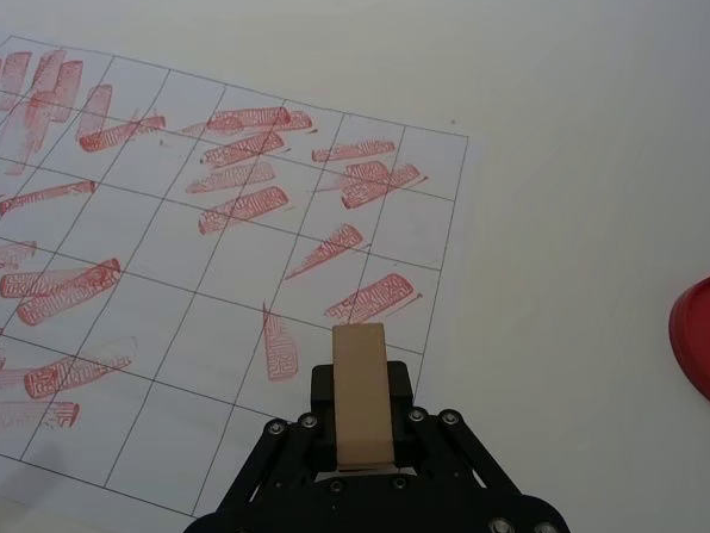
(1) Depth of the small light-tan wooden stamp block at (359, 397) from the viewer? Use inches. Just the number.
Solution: 5.9
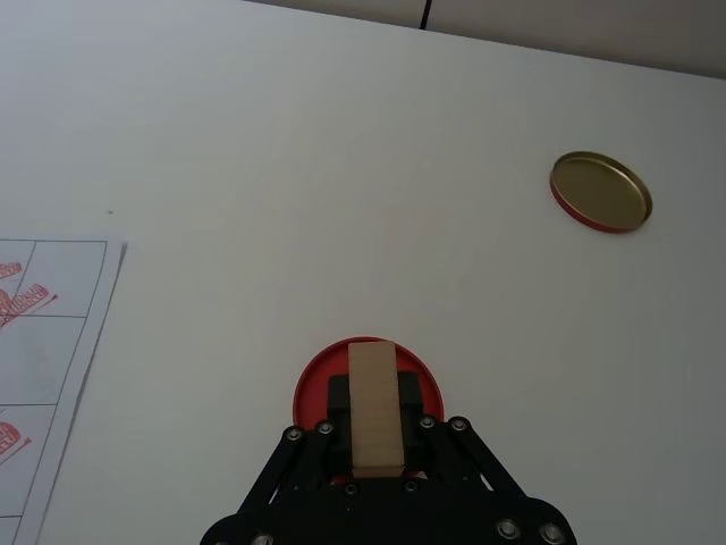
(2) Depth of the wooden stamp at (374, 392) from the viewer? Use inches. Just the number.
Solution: 6.0
